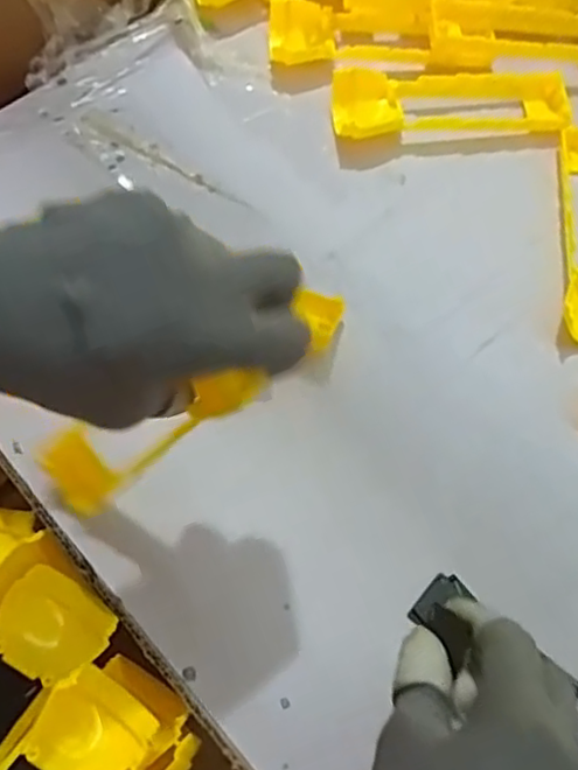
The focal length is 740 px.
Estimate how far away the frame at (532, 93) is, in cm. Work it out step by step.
Edges: (331, 103), (570, 103)
Actual size ≈ 16.8 cm
Size in the image = 570 − 331 = 239 px
Depth = focal length × actual size / size in the image = 740 × 16.8 / 239 = 52.0 cm
